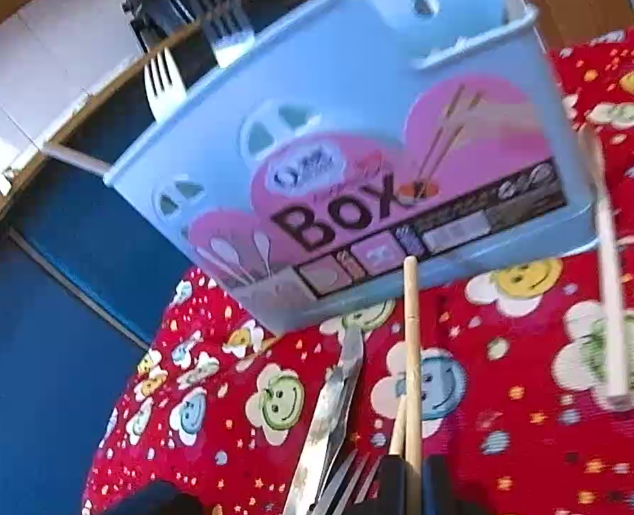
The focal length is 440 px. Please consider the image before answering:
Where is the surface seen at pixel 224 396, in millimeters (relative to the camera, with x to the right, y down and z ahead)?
(-52, 72, 224)

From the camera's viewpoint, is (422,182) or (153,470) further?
(153,470)

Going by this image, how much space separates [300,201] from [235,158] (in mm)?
31

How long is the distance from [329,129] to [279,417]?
0.128 meters

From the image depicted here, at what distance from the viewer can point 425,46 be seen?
17.9cm

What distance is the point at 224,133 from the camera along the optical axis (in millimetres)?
160

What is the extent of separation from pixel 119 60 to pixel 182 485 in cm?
123.4

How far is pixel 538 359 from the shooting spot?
0.433 feet

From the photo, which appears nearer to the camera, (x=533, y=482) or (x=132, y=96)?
(x=533, y=482)

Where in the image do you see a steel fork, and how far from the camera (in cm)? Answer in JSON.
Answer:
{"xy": [345, 489], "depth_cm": 14.4}

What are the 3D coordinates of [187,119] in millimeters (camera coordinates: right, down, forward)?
(-51, -55, 159)

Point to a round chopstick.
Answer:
[412, 404]

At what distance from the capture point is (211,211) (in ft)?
0.615

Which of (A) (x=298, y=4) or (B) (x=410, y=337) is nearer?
(B) (x=410, y=337)

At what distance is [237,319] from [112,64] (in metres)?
1.122

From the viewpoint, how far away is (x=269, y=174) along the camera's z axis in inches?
6.57

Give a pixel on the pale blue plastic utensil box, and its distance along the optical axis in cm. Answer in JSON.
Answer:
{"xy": [381, 171], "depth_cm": 15.8}

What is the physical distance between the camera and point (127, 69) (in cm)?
61.5

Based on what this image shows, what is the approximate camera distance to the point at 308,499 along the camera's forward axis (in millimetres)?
151

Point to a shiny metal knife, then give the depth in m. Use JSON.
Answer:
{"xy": [327, 426], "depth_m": 0.169}

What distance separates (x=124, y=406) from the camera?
333 mm

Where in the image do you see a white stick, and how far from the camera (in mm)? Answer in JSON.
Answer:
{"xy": [611, 291], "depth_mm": 121}
